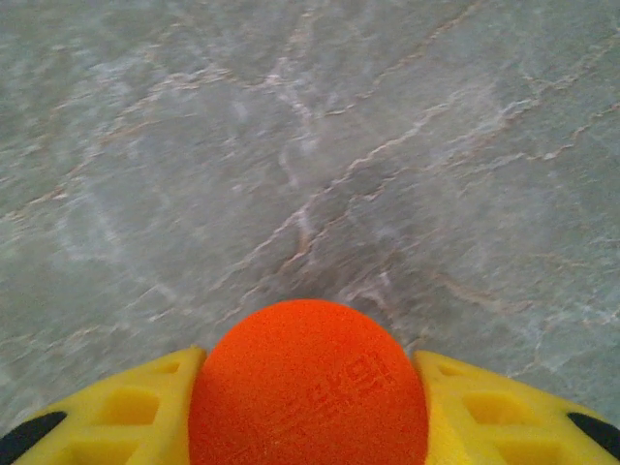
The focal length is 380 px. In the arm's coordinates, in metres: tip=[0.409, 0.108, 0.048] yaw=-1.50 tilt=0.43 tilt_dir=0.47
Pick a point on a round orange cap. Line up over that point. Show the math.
Round orange cap: at (308, 387)
Going straight down, the gripper lands at: (315, 371)
Error right in the image: about 0.002 m
Error up in the image: about 0.005 m (measured parallel to the ground, though from here the point appears below the landing spot)
Image right, in the arm's axes = (cos(yaw), sin(yaw)) = (cos(-1.50), sin(-1.50)) = (0.071, -0.997)
Image up, in the arm's axes = (-sin(yaw), cos(yaw)) = (0.997, 0.071)
Move = error right * image right + error up * image up = 0.002 * (0.071, -0.997) + 0.005 * (0.997, 0.071) = (0.005, -0.002) m
Target = tip + move = (0.409, 0.108) + (0.005, -0.002) = (0.414, 0.106) m
Length of the move = sqrt(0.005^2 + (-0.002)^2) = 0.005 m
Lined up before moving (within 0.02 m)? 0.005 < 0.02, so yes
